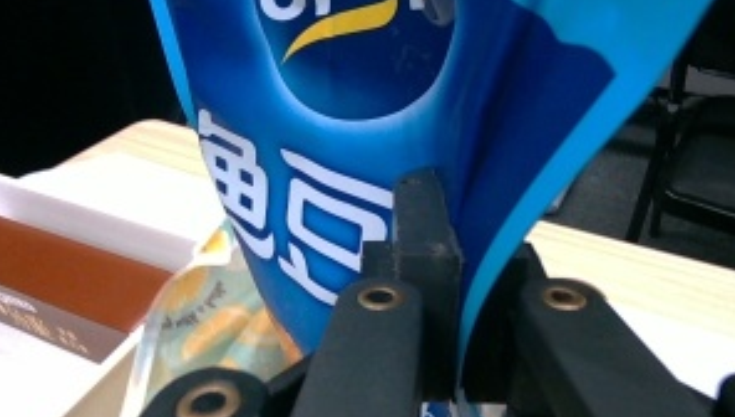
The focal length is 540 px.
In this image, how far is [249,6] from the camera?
12.8cm

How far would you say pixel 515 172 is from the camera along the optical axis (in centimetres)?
7.2

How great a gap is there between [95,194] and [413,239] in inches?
21.33

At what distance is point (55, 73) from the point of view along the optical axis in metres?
1.391

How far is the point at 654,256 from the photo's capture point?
16.66 inches

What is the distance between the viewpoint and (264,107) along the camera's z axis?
0.138 metres

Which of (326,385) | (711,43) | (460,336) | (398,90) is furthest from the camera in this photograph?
(711,43)

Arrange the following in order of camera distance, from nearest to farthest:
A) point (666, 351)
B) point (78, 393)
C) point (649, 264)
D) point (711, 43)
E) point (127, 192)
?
point (78, 393) < point (666, 351) < point (649, 264) < point (127, 192) < point (711, 43)

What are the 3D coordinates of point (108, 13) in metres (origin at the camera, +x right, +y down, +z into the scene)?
(-0.690, -0.521, 1.439)

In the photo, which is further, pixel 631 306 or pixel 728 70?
pixel 728 70

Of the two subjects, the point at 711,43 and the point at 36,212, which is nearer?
the point at 36,212

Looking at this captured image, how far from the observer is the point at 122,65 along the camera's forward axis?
152.7 cm

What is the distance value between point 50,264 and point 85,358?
6.5 centimetres

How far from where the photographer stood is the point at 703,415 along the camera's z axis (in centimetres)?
5.1

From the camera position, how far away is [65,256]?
36.3 centimetres

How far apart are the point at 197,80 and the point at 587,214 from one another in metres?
1.451

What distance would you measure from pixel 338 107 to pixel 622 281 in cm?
35.1

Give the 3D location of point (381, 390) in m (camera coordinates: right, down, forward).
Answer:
(0.001, 0.019, 0.056)

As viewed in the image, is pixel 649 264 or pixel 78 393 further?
pixel 649 264

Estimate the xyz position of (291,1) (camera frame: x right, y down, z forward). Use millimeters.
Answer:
(-17, -46, 119)

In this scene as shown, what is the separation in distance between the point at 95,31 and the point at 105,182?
3.522ft

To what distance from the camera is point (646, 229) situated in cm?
125.8

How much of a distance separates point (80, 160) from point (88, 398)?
1.399 feet
